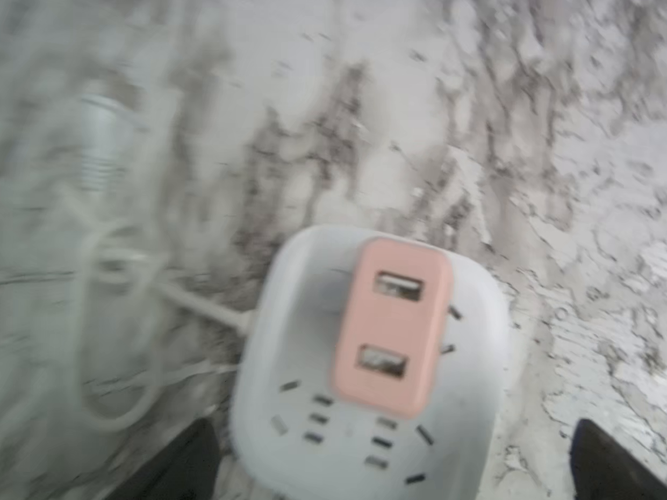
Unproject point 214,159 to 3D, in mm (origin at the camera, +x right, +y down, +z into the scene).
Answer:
(-63, -47, 210)

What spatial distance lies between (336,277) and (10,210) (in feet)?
0.720

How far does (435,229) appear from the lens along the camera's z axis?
0.166 m

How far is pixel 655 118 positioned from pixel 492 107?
73 mm

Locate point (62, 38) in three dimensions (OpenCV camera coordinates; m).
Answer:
(-0.173, -0.129, 0.261)

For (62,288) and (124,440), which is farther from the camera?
(62,288)

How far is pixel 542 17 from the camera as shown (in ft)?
0.539

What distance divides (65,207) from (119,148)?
0.145ft

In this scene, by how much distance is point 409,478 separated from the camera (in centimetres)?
12.7

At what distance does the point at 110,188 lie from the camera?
228 millimetres

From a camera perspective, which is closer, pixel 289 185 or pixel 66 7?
pixel 289 185

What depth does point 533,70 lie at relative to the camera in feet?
0.531

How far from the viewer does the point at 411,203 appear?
0.171m

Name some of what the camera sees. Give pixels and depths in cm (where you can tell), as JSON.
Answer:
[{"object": "white socket cube", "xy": [361, 467], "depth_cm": 13.3}, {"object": "pink plug", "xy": [388, 328]}]

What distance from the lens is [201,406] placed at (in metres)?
0.189

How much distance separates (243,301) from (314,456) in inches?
3.13

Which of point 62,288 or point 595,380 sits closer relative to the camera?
point 595,380

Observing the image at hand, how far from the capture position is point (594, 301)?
0.140 metres
